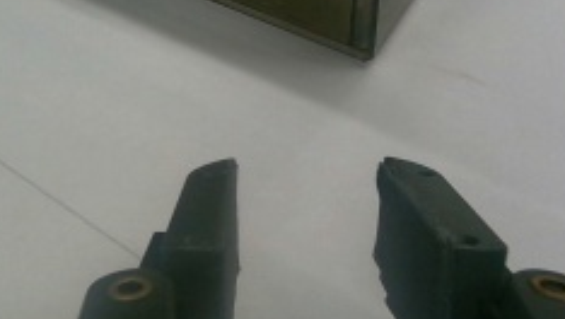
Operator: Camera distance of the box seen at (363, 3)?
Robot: 16.6 cm
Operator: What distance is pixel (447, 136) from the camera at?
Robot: 16.9 cm
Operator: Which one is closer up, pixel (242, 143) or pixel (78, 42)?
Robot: Pixel (242, 143)
